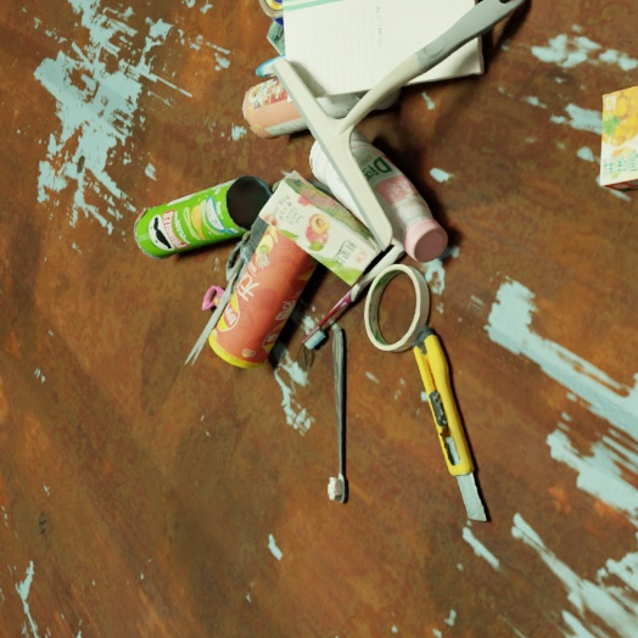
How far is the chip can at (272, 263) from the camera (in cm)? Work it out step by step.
Opposite edges: (326, 193), (224, 361)
Physical size parallel to the image plane: about 21.7 cm
Size in the image = sqrt((326 - 224)^2 + (361 - 193)^2) = 197 px
Focal length: about 1120 px
Distance = focal length * physical size / size in the image = 1120 * 21.7 / 197 = 123.4 cm
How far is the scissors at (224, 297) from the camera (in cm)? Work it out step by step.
Opposite edges: (245, 243), (191, 365)
Physical size parallel to the image plane: about 15.6 cm
Size in the image = sqrt((245 - 191)^2 + (365 - 243)^2) = 133 px
Distance = focal length * physical size / size in the image = 1120 * 15.6 / 133 = 131.4 cm
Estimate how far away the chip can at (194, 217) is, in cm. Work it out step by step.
Opposite edges: (136, 242), (270, 195)
Physical size parallel to the image plane: about 17.9 cm
Size in the image = sqrt((270 - 136)^2 + (242 - 195)^2) = 142 px
Distance = focal length * physical size / size in the image = 1120 * 17.9 / 142 = 141.2 cm
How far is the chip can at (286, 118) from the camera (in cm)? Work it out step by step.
Opposite edges: (246, 92), (387, 108)
Physical size parallel to the image plane: about 15.9 cm
Size in the image = sqrt((387 - 246)^2 + (108 - 92)^2) = 142 px
Distance = focal length * physical size / size in the image = 1120 * 15.9 / 142 = 125.4 cm
